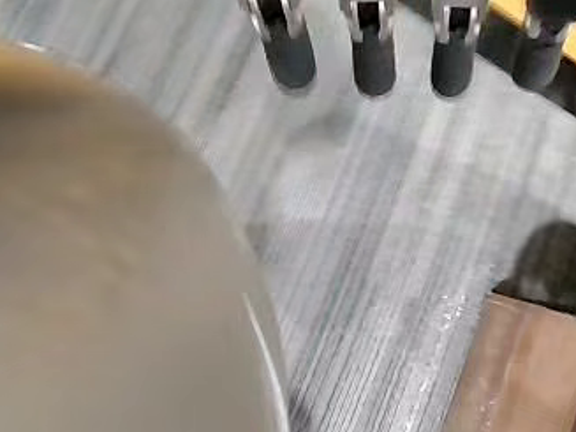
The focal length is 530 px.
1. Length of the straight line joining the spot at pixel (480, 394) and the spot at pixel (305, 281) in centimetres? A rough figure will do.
21 cm
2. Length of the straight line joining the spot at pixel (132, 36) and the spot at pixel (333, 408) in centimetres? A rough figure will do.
42 cm
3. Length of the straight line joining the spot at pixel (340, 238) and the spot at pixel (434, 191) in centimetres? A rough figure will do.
12 cm
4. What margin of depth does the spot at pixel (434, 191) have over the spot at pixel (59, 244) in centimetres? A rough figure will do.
39 cm
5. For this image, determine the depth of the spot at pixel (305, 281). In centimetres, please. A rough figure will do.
56 cm
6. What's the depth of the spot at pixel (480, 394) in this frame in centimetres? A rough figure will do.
53 cm
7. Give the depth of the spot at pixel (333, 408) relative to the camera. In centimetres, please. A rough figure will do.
57 cm
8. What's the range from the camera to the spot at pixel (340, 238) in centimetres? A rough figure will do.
57 cm
